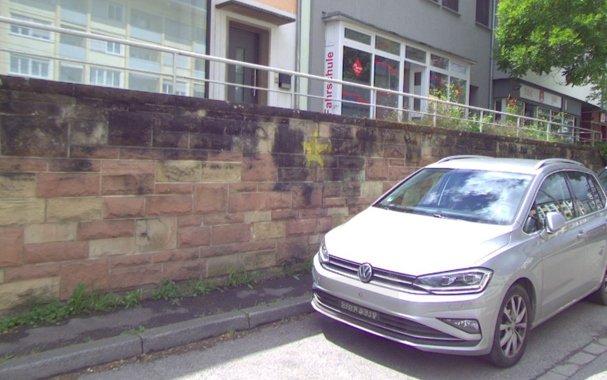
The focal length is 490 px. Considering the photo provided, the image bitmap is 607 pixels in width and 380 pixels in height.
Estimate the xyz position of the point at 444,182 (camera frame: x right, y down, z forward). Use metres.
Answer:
(1.69, -0.09, 6.04)

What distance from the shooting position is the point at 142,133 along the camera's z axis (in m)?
4.33

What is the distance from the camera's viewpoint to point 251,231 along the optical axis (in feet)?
17.5

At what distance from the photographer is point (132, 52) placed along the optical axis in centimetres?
862

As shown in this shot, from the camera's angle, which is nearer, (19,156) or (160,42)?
(19,156)

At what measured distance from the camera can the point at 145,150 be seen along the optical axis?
4432 mm

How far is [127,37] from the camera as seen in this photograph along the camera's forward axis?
434cm

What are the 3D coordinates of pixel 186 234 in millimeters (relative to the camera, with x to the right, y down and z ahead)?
(-1143, 412, 4779)

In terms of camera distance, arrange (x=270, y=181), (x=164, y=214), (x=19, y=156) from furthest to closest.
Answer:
(x=270, y=181) → (x=164, y=214) → (x=19, y=156)

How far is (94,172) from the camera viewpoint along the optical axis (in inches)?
161

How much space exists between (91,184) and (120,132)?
1.62ft

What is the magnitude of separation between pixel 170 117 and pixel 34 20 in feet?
4.40

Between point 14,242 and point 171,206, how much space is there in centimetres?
135

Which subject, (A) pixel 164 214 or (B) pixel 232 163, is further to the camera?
(B) pixel 232 163

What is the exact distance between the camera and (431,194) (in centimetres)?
614

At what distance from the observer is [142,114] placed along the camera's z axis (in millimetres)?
4303

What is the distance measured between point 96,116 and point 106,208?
770mm

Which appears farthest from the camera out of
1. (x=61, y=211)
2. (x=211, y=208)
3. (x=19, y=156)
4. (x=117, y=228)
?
(x=211, y=208)

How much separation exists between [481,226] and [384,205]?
1016mm

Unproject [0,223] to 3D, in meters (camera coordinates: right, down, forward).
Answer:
(-2.32, 0.25, 3.67)

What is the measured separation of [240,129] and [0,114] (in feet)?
7.40

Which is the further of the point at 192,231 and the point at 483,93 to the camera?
the point at 483,93

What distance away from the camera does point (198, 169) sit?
481 centimetres
